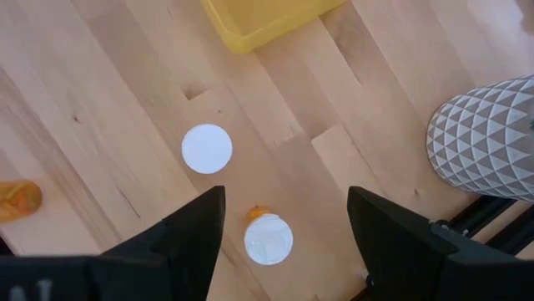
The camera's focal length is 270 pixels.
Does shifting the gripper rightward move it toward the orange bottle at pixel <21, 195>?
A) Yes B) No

B

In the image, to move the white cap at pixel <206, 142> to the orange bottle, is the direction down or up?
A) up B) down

B

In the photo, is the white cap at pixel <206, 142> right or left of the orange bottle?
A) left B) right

B

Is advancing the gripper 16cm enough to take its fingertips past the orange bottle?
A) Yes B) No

A

